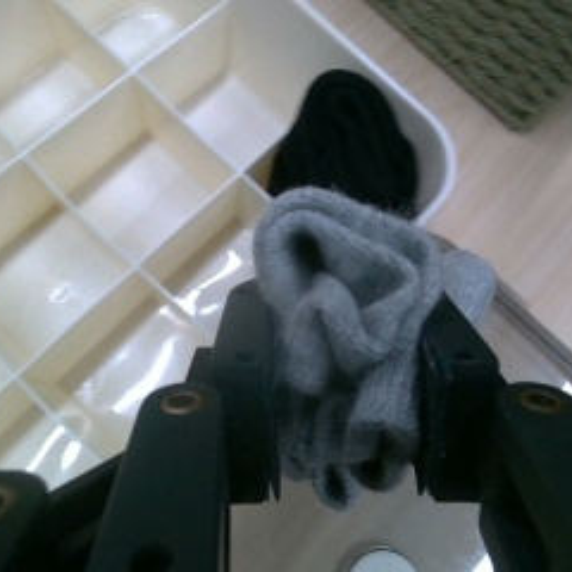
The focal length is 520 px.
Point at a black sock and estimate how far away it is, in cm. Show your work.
Location: (349, 137)
Endpoints: (289, 128), (416, 151)
Size in pixels = sqrt((416 - 289)**2 + (151 - 128)**2) = 129 px
Real size ~ 5.0 cm
Distance = focal length * real size / size in pixels = 520 * 5.0 / 129 = 20.2 cm
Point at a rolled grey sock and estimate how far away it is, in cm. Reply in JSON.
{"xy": [351, 322], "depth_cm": 8.5}
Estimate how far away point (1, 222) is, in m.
0.222
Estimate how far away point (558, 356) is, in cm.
26.7
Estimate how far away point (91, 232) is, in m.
0.244
